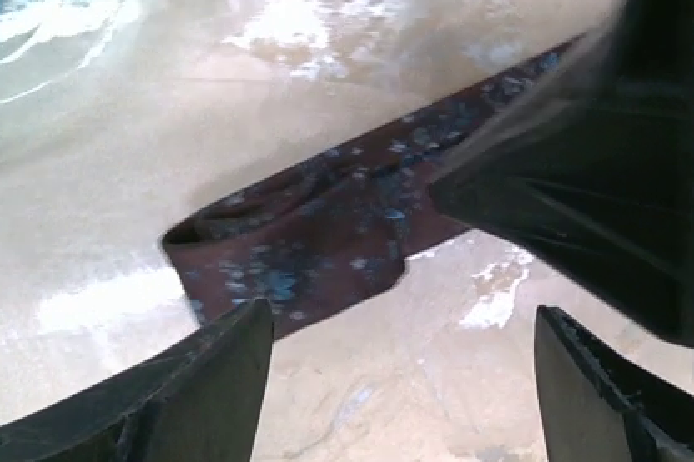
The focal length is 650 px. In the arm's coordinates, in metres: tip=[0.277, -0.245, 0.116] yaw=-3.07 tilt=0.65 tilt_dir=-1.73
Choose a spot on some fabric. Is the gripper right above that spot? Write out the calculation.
Fabric: pixel (319, 237)
Going straight down, the gripper lands at: (372, 242)
Offset right in the image: about -0.017 m
Offset up in the image: about 0.003 m
Image right, in the arm's axes = (cos(yaw), sin(yaw)) = (cos(-3.07), sin(-3.07)) = (-0.997, -0.072)
Image up, in the arm's axes = (-sin(yaw), cos(yaw)) = (0.072, -0.997)
Move = offset right * image right + offset up * image up = -0.017 * (-0.997, -0.072) + 0.003 * (0.072, -0.997) = (0.017, -0.002) m
New position = tip + move = (0.277, -0.245) + (0.017, -0.002) = (0.294, -0.247) m
Distance to move = sqrt(0.017^2 + (-0.002)^2) = 0.017 m
Lined up (within 0.02 m)? 0.017 < 0.02, so yes
